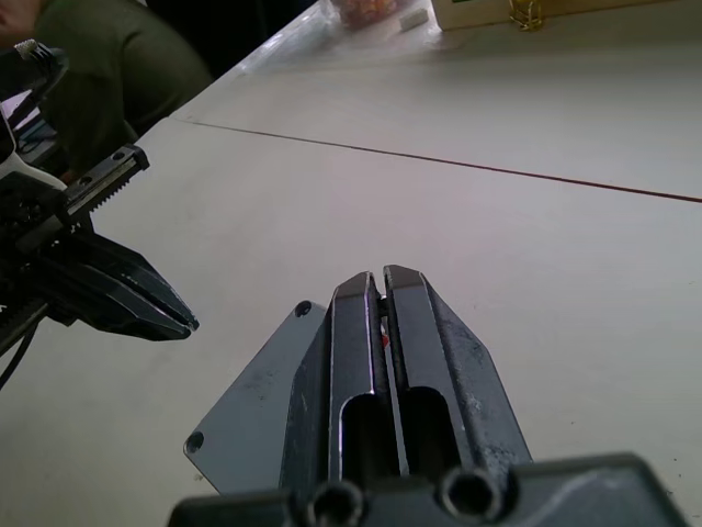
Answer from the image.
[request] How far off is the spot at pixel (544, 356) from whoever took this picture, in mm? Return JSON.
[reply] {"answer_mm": 173}
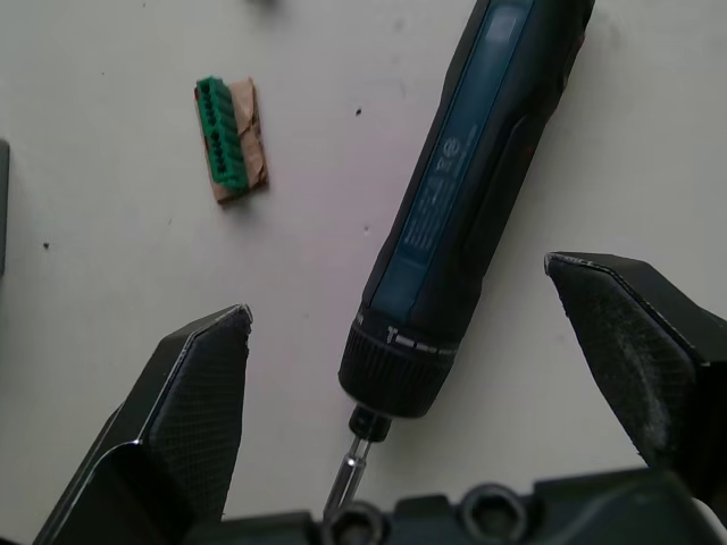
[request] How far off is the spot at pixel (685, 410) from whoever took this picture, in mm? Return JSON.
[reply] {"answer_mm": 61}
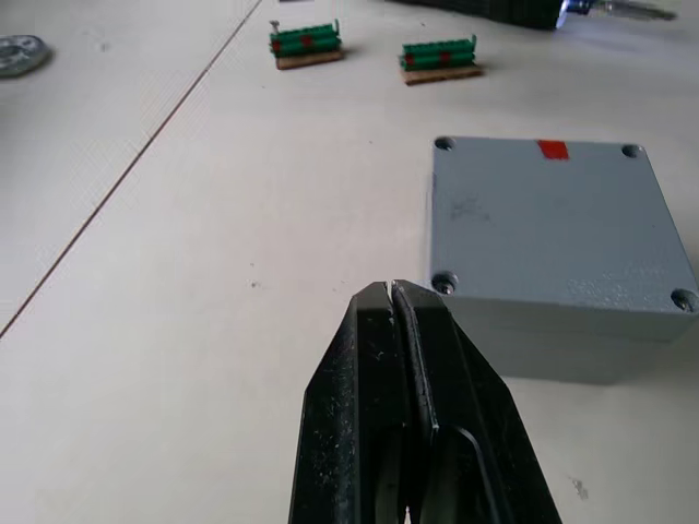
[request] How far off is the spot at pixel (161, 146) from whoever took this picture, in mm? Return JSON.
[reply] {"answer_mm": 261}
